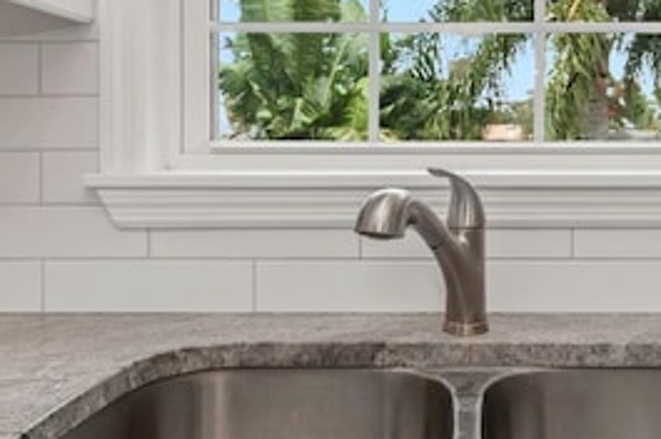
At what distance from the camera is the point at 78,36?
1431mm

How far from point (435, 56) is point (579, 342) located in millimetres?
548

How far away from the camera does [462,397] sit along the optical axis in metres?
1.11

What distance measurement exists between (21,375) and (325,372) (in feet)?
1.12

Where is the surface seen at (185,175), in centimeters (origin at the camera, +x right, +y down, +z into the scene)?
(-20, -6, 141)

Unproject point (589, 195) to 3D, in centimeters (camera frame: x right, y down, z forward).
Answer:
(36, -3, 132)

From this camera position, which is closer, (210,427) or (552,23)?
(210,427)

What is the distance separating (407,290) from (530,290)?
0.17 meters

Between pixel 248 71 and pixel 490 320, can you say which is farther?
pixel 248 71

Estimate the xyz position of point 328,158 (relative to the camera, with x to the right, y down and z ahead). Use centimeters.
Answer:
(0, -9, 151)

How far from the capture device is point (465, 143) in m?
1.49

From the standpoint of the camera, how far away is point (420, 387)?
1.19 m

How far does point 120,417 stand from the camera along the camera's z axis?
1.13 m

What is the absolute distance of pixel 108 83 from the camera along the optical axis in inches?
56.0

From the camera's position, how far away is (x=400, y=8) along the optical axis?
4.98 feet

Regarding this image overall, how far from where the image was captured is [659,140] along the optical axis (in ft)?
4.75

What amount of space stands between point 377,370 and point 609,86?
1.96ft

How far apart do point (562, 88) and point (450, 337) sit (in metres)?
0.49

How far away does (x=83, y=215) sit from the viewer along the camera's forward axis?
145 cm

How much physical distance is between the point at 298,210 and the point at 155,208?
0.20m
